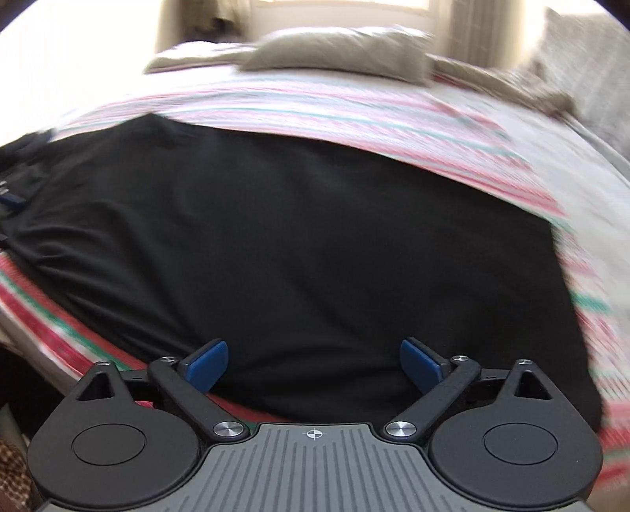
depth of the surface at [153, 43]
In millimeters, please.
I'd estimate 1403mm.
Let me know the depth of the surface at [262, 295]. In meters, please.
Maybe 0.147m.
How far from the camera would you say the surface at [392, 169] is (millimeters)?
Estimated at 238mm.
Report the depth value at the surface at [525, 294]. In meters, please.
It's 0.152m away.
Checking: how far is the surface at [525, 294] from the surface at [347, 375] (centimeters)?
I'd say 12.5cm.
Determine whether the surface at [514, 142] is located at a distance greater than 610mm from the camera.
No.
